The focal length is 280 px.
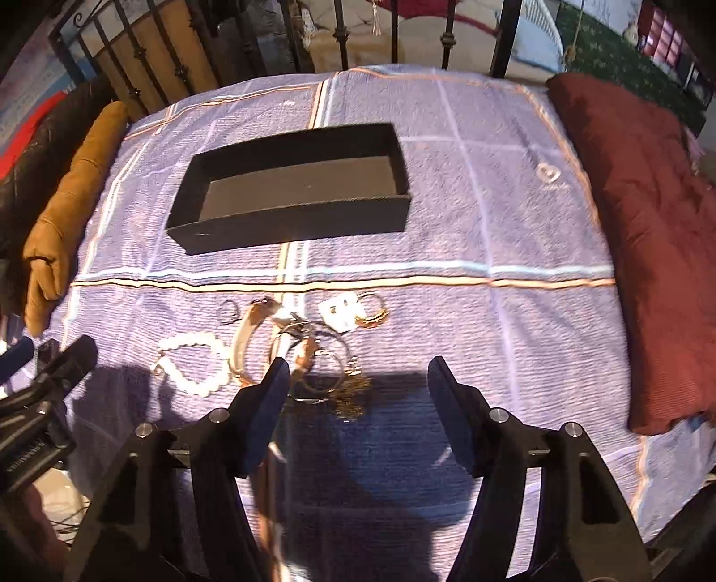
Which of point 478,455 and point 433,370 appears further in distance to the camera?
point 433,370

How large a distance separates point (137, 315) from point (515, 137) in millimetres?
438

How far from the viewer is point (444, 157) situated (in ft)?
0.786

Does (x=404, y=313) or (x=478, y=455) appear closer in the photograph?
(x=478, y=455)

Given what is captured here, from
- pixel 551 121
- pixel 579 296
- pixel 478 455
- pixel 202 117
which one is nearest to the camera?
pixel 478 455

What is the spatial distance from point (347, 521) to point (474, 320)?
15.8 centimetres

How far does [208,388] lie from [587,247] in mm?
340

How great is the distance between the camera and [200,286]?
203 mm

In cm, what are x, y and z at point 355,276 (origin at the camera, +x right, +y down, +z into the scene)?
(-0.1, -0.9, 20.0)

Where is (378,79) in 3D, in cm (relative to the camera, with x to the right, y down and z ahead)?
(3.0, -29.2, 30.2)

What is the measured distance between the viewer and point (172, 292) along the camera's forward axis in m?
0.200

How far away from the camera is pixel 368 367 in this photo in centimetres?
17.0

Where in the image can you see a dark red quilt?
(645,233)

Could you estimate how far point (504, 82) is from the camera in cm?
30.1

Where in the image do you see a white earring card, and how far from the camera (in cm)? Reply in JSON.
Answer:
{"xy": [343, 311], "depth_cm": 18.6}

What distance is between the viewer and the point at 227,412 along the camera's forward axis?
0.249 ft

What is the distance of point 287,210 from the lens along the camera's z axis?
0.182 meters

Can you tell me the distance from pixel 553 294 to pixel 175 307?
1.016 ft

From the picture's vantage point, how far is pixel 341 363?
0.173 meters

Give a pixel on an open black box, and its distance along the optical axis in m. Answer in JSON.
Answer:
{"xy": [296, 188], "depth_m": 0.238}
